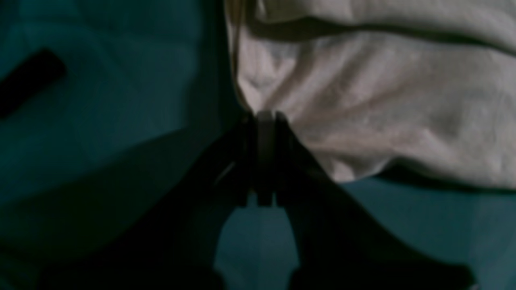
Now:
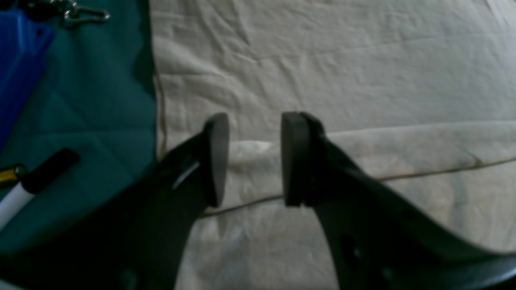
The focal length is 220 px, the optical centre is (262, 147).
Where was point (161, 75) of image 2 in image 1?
out of view
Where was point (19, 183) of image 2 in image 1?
out of view
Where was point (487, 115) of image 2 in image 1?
out of view
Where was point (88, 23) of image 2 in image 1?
out of view
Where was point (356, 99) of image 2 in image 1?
out of view
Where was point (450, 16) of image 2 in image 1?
out of view
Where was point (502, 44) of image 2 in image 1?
out of view
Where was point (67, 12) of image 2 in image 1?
out of view
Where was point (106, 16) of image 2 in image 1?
out of view
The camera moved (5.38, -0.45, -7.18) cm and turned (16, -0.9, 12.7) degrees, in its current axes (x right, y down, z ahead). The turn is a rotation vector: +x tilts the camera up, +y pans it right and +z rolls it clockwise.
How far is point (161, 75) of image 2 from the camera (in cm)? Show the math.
In image 1: out of view, so can't triangulate
Depth ≈ 20.2 cm
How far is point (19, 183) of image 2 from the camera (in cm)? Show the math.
In image 1: out of view, so can't triangulate
Depth ≈ 17.2 cm
